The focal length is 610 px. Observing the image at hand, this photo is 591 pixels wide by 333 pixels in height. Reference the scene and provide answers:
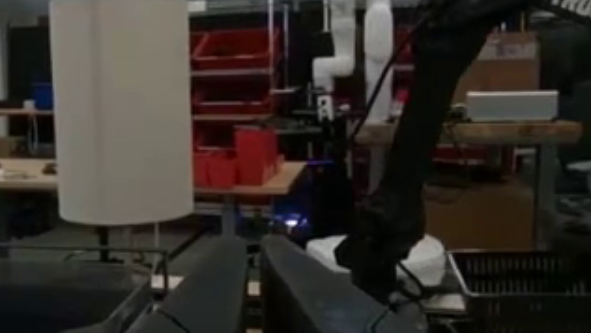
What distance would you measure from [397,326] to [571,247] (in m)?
0.56

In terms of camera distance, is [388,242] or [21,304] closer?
[21,304]

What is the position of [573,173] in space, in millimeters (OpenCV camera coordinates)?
(1696, 40, 4033)

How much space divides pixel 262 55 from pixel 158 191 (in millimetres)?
4083

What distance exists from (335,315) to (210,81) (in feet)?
15.44

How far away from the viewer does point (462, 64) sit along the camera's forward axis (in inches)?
26.22

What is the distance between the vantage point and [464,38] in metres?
0.65

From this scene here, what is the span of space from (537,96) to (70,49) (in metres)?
2.32

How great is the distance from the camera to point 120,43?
2.103ft

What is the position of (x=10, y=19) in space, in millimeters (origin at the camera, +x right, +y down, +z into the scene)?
(-2349, -1213, 4689)

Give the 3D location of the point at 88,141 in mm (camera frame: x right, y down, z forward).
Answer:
(-231, -28, 649)

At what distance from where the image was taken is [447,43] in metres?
0.65

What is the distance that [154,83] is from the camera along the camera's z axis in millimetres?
664

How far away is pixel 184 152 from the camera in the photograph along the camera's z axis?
2.322 feet

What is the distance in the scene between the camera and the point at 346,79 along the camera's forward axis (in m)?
2.82

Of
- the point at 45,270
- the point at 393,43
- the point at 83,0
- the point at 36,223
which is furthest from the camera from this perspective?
the point at 36,223

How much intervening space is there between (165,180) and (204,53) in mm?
4166

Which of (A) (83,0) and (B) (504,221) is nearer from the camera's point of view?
(A) (83,0)

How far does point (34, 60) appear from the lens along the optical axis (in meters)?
4.66

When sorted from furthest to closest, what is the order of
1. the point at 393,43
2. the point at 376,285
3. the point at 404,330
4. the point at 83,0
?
the point at 393,43, the point at 376,285, the point at 83,0, the point at 404,330

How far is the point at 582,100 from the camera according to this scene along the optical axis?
388.5 centimetres

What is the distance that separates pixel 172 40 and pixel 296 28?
4148 mm

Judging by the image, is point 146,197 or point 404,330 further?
point 146,197
